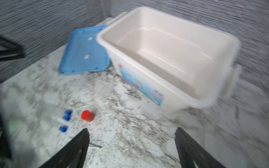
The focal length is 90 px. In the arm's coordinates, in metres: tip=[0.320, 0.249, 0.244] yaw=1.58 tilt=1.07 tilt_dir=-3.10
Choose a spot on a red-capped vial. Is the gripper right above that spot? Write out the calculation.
Red-capped vial: pixel (87, 115)
Where the gripper would land: (134, 144)
Error right in the picture ≈ -0.147 m
Error up in the picture ≈ 0.072 m
Picture right, in the arm's axes = (cos(yaw), sin(yaw)) = (cos(1.58), sin(1.58)) = (-0.009, 1.000)
Picture up, in the arm's axes = (-sin(yaw), cos(yaw)) = (-1.000, -0.009)
Move = error right × picture right + error up × picture up = -0.147 × (-0.009, 1.000) + 0.072 × (-1.000, -0.009) = (-0.071, -0.148) m
New position = tip + move = (0.320, 0.249) + (-0.071, -0.148) = (0.249, 0.101) m
Distance to move = √((-0.071)² + (-0.148)²) = 0.164 m
Lined up (within 0.02 m)? 0.164 ≥ 0.02, so no
